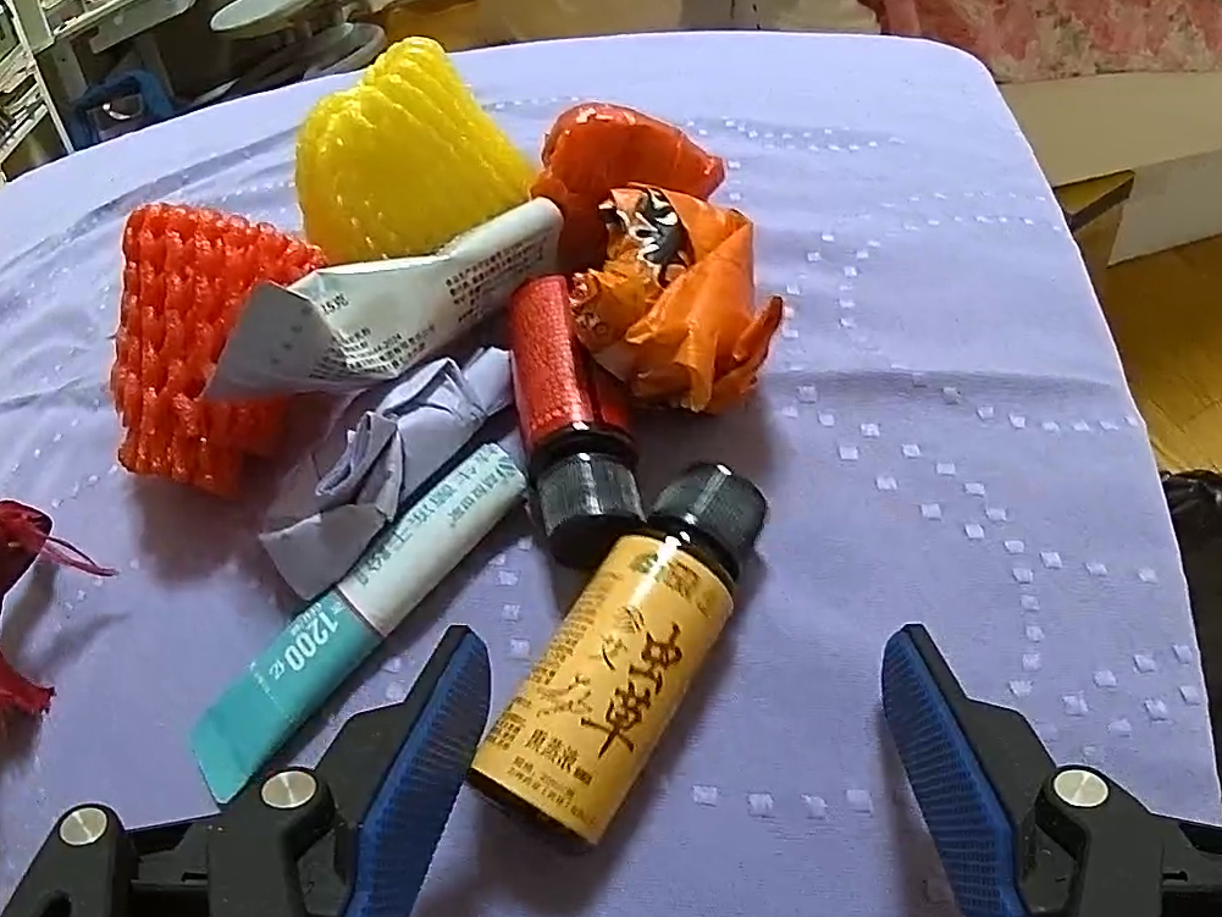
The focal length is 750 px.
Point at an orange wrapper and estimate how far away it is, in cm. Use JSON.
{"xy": [683, 333], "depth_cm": 13.6}
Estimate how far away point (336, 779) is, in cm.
7.2
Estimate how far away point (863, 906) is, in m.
0.101
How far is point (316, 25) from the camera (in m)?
2.014
